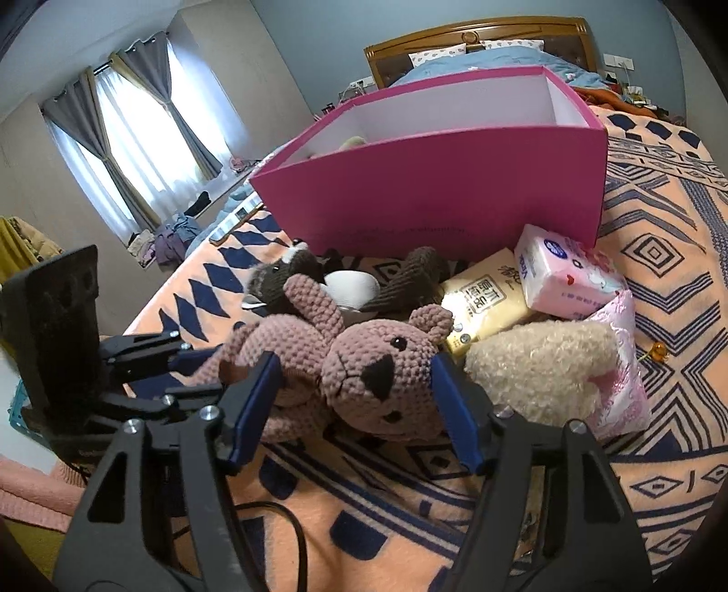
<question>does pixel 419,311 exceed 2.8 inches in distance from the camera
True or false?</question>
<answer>True</answer>
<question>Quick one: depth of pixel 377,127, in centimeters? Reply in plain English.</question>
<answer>Measured from the camera, pixel 377,127 is 38.0 centimeters away.</answer>
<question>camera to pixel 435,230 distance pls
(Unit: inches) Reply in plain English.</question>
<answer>Pixel 435,230 lies at roughly 7.9 inches from the camera.</answer>
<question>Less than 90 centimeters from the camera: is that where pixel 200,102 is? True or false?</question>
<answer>False</answer>
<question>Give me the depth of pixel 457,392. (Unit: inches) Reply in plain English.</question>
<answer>From the viewpoint of this photo, pixel 457,392 is 3.3 inches away.</answer>
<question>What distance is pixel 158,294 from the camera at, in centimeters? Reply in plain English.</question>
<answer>Pixel 158,294 appears at a camera distance of 44.5 centimeters.</answer>
